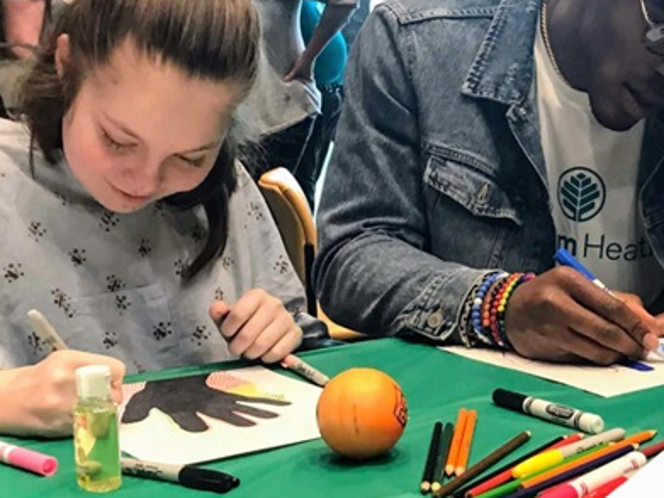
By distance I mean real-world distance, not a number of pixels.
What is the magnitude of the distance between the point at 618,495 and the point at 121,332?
0.73 meters

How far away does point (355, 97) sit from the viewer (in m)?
1.54

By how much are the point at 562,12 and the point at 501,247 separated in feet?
1.09

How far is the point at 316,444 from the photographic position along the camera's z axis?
3.34 ft

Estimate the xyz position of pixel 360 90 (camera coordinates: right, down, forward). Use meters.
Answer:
(0.04, -0.20, 1.54)

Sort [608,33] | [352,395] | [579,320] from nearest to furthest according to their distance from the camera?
[352,395]
[579,320]
[608,33]

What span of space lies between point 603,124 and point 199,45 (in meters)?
0.58

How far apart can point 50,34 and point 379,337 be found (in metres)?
0.50

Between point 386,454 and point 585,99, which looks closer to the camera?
point 386,454

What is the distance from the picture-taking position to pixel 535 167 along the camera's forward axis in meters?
1.49

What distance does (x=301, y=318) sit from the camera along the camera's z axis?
4.72ft

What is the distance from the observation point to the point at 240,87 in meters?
1.28

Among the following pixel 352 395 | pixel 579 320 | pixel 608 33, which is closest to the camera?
pixel 352 395

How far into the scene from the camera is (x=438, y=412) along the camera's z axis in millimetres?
1089

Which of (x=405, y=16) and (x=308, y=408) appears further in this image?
(x=405, y=16)

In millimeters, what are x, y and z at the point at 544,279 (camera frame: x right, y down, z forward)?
(224, 33, 1237)

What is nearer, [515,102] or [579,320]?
[579,320]

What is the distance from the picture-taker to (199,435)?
1049 millimetres

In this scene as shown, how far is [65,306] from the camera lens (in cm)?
135

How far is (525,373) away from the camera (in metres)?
1.19

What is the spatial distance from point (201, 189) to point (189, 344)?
7.0 inches

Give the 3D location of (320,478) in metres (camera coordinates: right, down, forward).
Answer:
(-0.01, 0.18, 0.94)

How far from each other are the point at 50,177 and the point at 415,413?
1.68 feet
